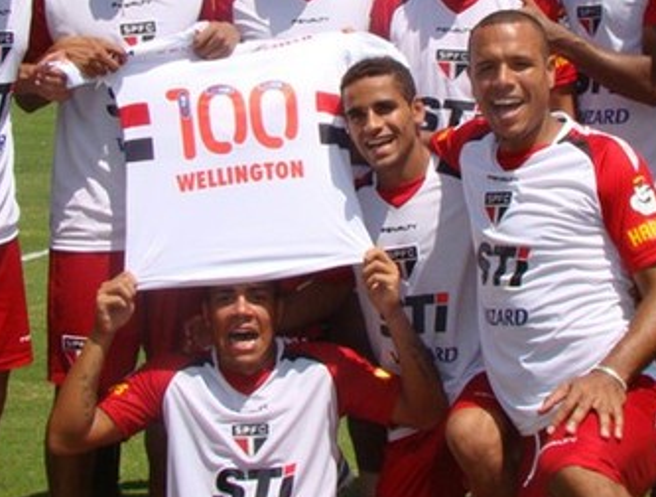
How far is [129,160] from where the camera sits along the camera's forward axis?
498 cm

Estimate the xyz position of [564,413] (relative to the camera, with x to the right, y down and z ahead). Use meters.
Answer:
(0.73, 0.50, 4.12)

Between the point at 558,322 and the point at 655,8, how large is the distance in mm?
1515

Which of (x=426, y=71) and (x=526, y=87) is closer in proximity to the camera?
(x=526, y=87)

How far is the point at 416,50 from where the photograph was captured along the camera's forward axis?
17.3 feet

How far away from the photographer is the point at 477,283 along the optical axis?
186 inches

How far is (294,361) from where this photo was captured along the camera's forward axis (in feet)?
15.7

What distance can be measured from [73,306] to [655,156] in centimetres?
237

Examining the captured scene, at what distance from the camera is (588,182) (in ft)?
14.5

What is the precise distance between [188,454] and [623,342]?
1529mm

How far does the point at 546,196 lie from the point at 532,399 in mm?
674

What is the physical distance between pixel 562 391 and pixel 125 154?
6.43 feet

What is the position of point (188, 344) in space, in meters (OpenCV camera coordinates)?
(-0.53, 0.36, 5.07)

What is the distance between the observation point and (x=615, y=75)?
16.8ft

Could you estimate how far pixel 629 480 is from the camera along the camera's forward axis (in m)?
4.16

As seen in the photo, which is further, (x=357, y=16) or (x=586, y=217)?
(x=357, y=16)

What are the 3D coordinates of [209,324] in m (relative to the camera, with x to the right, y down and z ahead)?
(-0.43, 0.27, 4.88)

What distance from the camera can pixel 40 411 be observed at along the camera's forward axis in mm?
7839

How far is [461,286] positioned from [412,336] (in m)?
0.32

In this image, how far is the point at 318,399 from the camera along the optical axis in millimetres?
4726

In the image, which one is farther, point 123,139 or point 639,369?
point 123,139
